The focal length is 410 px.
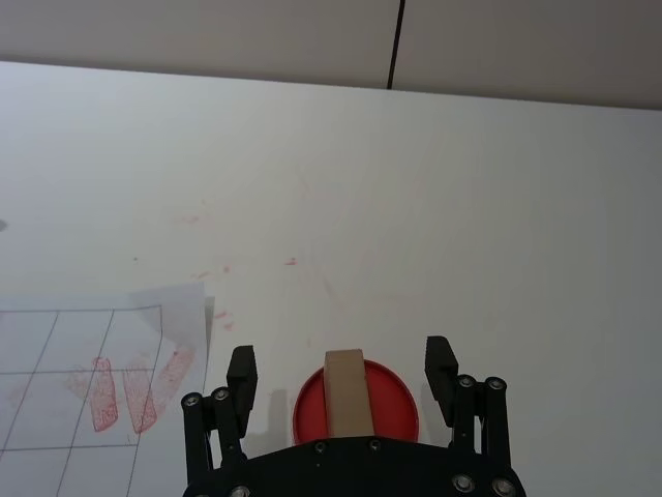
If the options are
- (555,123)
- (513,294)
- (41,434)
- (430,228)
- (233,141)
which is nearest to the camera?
(41,434)

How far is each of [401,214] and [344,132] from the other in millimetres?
98

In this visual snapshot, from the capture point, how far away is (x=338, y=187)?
31.8cm

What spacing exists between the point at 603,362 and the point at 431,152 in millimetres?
197

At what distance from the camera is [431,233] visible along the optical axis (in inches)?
11.70

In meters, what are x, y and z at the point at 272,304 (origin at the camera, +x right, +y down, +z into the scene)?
(-0.036, 0.036, 0.258)

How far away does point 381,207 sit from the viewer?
0.309 m

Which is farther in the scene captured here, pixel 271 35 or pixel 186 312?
pixel 271 35

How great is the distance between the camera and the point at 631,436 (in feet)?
0.716

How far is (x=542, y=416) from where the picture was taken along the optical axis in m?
0.223

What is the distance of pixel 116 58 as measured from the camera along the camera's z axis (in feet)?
1.261

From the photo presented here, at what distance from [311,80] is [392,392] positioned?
30.2 cm

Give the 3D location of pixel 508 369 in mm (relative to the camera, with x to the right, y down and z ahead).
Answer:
(105, 71, 239)

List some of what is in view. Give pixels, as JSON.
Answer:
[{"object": "stamp", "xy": [343, 391]}]

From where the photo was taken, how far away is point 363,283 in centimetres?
27.1

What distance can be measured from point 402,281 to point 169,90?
27.7 centimetres

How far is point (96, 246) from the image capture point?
276 mm

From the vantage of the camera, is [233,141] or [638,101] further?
[638,101]
